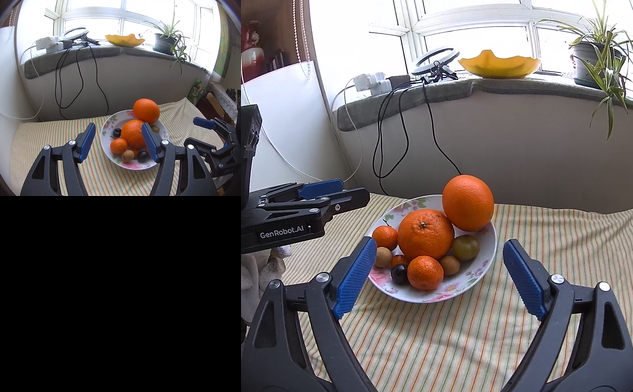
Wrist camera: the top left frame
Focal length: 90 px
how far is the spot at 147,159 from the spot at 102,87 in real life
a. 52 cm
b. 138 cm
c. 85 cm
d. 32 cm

d

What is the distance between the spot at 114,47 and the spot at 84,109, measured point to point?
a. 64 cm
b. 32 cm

b

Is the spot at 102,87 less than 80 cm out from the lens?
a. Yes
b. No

a

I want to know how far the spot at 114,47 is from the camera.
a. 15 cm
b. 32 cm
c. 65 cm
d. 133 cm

b

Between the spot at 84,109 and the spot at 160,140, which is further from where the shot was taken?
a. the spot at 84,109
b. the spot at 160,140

a

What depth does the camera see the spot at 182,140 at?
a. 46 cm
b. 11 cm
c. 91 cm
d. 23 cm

d

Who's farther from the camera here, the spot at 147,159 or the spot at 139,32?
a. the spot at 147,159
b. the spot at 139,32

b

